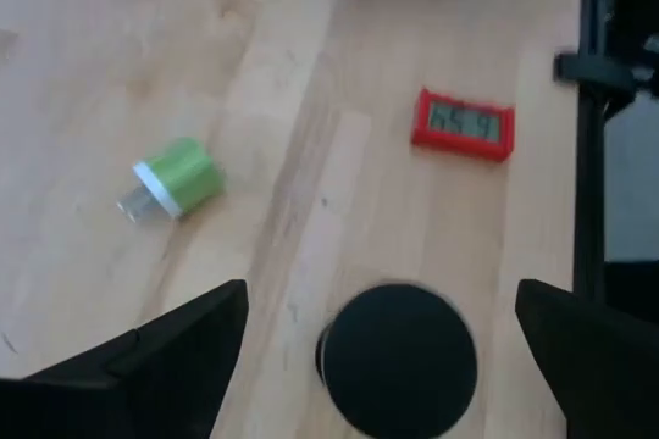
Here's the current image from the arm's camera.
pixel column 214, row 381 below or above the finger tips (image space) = below
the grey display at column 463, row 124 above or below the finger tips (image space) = above
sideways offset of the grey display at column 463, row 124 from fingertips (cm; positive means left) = -6
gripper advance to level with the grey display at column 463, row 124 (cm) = 15
